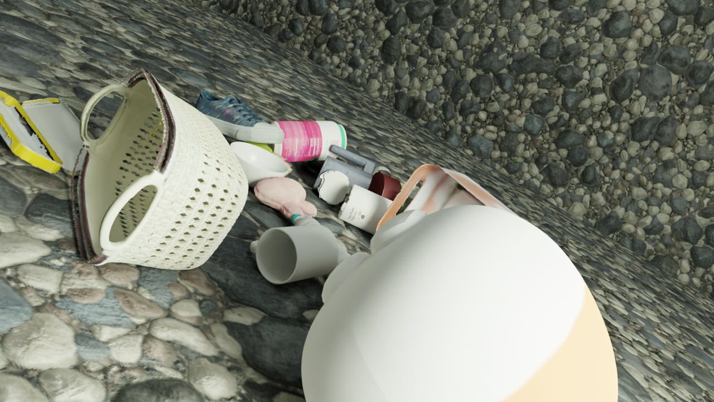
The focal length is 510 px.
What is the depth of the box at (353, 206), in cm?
100.3
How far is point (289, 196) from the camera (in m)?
0.863
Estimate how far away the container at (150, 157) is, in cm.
60.3
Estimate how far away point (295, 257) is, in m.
0.675
